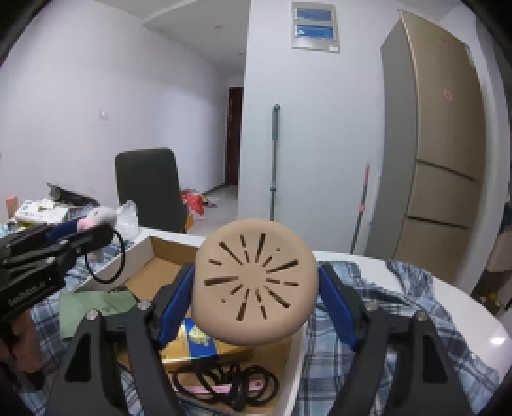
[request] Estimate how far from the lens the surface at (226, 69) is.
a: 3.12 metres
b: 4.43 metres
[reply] a
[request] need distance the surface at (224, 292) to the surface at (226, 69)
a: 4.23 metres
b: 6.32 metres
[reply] a
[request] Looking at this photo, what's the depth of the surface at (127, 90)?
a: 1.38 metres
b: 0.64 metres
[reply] a
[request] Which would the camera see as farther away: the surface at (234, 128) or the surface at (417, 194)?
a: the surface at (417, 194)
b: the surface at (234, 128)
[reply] b
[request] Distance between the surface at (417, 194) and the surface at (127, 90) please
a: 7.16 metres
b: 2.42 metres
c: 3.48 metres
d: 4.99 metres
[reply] b
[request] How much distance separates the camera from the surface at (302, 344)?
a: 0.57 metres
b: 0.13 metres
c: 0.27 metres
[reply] b
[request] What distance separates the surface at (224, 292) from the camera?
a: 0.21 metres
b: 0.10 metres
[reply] b
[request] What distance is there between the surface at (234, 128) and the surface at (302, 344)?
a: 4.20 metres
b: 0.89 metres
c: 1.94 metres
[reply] a
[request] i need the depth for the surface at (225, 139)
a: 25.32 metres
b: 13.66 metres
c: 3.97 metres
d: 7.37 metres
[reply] c
